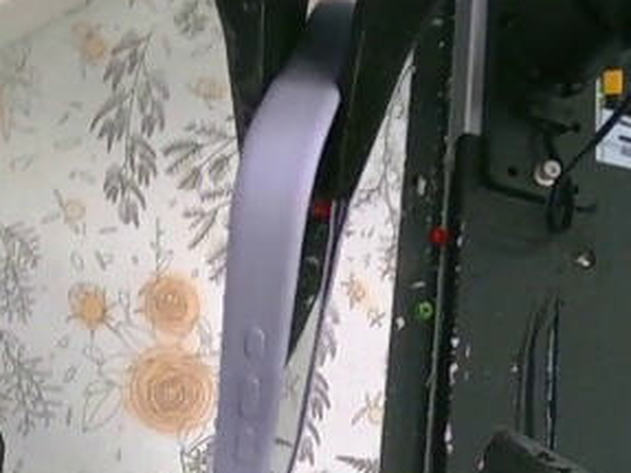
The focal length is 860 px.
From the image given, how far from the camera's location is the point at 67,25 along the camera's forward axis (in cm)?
44.1

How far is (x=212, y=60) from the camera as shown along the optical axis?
1.523 feet

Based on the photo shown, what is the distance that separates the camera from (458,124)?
0.510 metres

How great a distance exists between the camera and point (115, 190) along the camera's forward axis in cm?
41.9

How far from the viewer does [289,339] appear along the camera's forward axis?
0.494 ft

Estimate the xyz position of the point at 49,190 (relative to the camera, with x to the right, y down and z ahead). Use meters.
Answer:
(-0.128, -0.022, 0.407)

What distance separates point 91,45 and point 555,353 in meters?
0.294

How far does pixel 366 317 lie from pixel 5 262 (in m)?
0.180

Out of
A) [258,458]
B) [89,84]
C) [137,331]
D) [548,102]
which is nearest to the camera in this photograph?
[258,458]

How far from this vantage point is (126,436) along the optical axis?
37.9 centimetres

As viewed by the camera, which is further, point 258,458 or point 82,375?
point 82,375

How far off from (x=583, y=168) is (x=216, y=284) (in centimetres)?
23.4

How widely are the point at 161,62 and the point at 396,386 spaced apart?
0.680 feet

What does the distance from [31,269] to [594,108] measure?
339 millimetres

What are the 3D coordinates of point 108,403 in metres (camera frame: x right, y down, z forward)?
(-0.095, 0.076, 0.381)

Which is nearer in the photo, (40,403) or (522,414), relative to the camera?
(40,403)

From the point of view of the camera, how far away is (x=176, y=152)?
438 millimetres

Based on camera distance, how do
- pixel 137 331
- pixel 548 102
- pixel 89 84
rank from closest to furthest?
pixel 137 331 → pixel 89 84 → pixel 548 102

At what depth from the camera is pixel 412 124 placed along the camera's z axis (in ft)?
1.636

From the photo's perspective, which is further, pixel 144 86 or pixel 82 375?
pixel 144 86

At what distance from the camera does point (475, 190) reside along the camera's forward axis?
0.492 m

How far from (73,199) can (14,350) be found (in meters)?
0.080

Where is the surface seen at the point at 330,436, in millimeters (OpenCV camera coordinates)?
(7, 98, 413)
